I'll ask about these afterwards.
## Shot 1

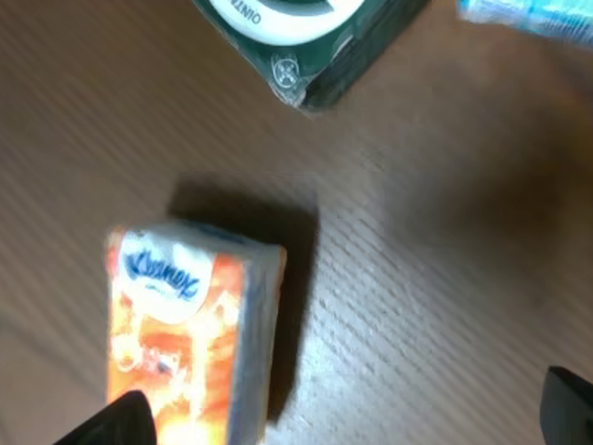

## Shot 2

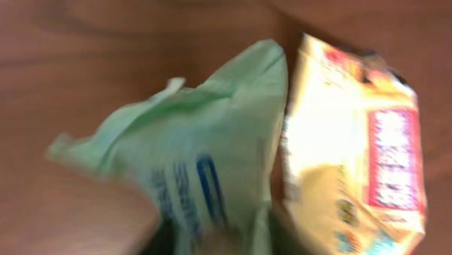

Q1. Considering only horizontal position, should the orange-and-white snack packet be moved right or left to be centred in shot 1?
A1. right

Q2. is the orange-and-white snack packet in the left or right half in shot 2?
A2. right

